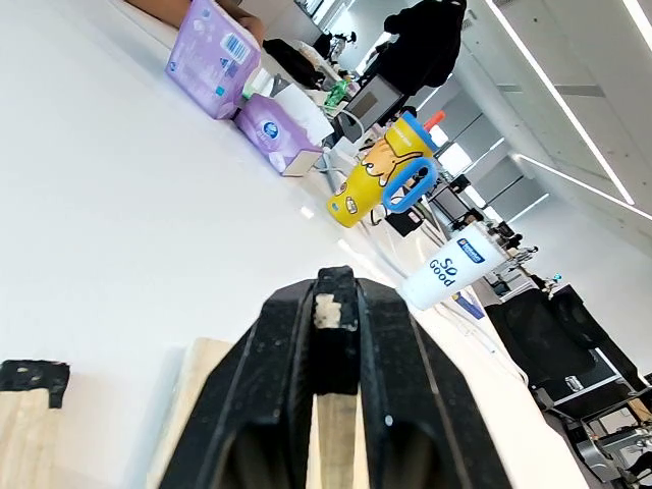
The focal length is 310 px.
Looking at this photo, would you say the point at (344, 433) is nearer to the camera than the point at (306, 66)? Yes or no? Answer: Yes
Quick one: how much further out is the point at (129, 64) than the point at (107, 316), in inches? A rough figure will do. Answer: About 8 in.
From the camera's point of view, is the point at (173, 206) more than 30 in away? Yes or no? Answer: No
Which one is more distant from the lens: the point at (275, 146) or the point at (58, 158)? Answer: It would be the point at (275, 146).
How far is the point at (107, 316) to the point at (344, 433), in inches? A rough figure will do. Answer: approx 6 in
